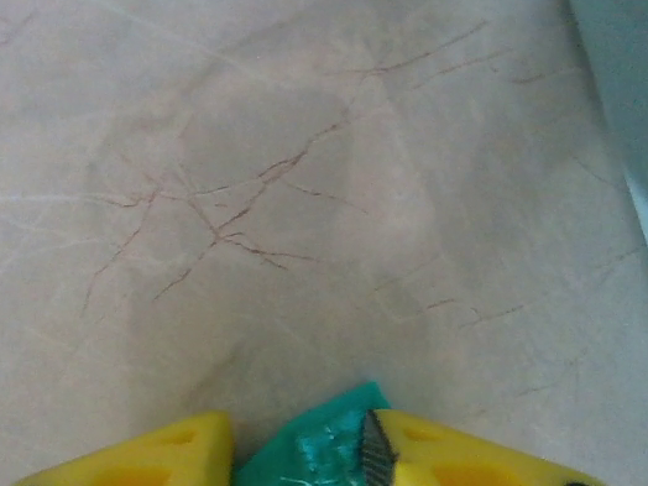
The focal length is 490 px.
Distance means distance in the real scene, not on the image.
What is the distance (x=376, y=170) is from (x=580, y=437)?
70 millimetres

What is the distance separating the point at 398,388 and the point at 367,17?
68 millimetres

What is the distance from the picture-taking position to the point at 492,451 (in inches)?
2.87

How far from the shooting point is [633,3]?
0.07 metres

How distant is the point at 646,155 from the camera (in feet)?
0.27

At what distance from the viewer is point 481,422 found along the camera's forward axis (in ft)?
0.33

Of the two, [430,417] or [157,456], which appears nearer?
[157,456]

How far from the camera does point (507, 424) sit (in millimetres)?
100

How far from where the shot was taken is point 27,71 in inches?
3.06

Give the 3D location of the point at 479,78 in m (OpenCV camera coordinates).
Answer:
(0.027, -0.029, 0.087)

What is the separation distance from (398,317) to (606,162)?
0.05 m

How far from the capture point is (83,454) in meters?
0.09

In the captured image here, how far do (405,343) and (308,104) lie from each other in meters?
0.05

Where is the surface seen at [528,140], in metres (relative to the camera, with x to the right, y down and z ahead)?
(0.037, -0.018, 0.090)

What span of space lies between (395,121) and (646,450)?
0.09m

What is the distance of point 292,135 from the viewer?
0.09m

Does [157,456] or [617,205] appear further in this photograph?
[617,205]

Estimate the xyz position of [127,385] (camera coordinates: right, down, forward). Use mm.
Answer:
(-37, 27, 89)

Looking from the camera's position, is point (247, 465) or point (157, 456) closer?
point (157, 456)

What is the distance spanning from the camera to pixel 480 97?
88 millimetres

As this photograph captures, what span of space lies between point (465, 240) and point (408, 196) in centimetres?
1.4
